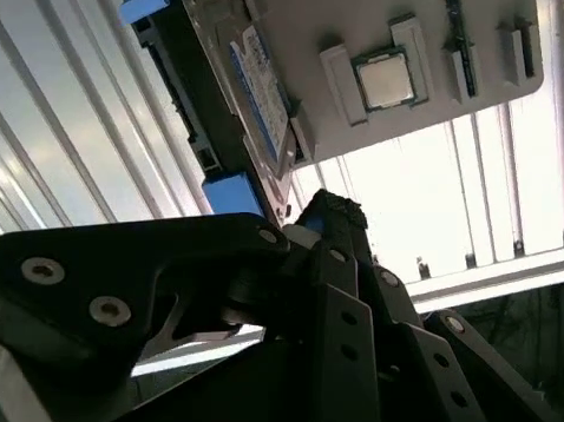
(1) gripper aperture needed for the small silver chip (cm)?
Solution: 3.2
